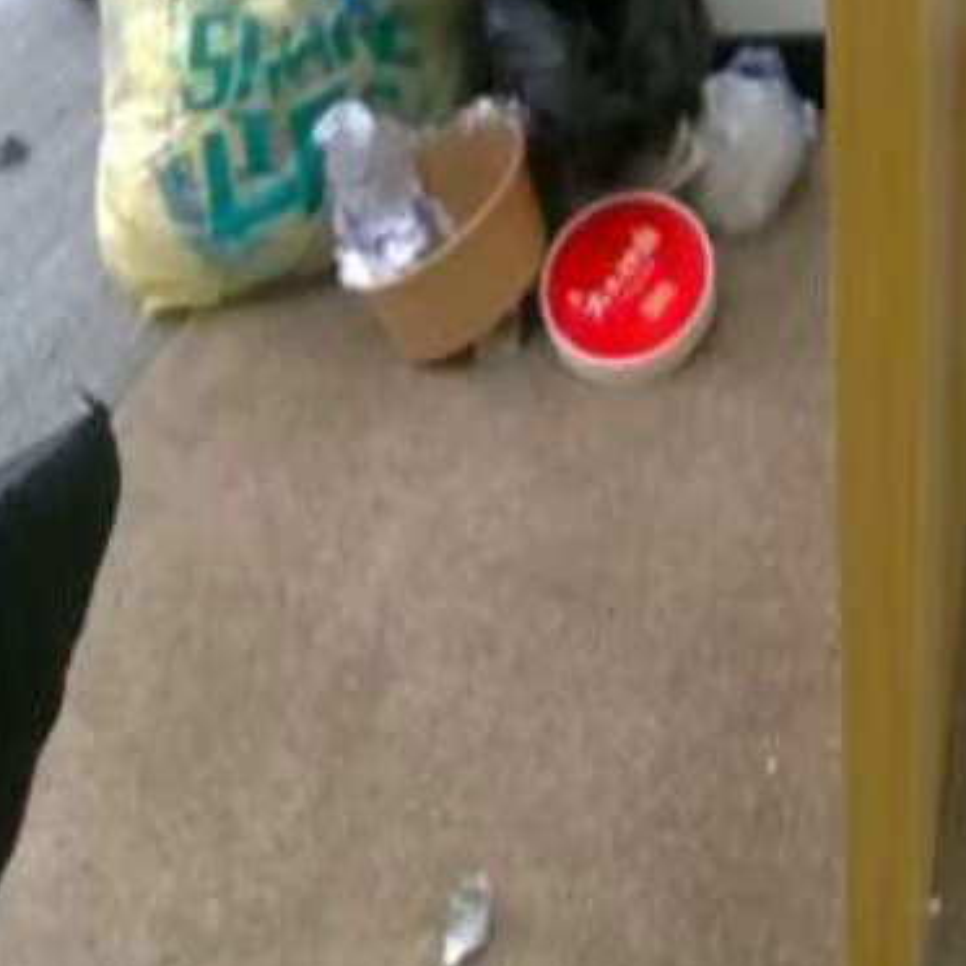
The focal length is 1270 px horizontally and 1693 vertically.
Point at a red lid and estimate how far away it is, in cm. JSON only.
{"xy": [627, 284], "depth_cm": 83.5}
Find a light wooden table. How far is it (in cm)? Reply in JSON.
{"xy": [910, 307], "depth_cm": 34.3}
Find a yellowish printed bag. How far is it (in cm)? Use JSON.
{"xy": [235, 112], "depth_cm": 89.5}
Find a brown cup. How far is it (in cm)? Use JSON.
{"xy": [460, 250], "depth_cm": 82.0}
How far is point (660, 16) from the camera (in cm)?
91.2
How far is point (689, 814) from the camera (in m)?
0.585
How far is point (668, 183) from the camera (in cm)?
88.4
